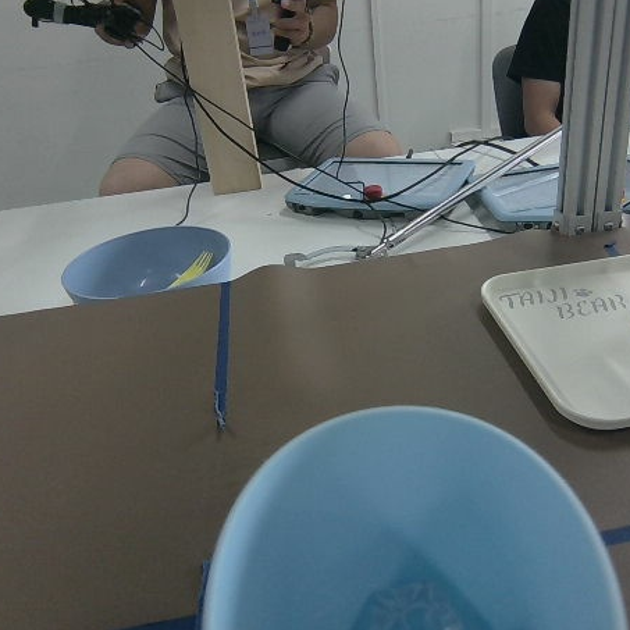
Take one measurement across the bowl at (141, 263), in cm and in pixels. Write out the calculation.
Actual span ≈ 19.6 cm
Edges: (62, 275), (229, 248)
Apparent span = √((229 - 62)² + (275 - 248)²) = 169 px
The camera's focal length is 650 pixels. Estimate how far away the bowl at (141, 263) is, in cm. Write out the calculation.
Depth = focal length × actual span / apparent span = 650 × 19.6 / 169 = 75.4 cm
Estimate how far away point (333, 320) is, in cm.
59.3
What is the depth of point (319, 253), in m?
0.946
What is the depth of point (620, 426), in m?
0.426
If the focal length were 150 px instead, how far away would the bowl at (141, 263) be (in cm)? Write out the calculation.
Depth = focal length × actual span / apparent span = 150 × 19.6 / 169 = 17.4 cm
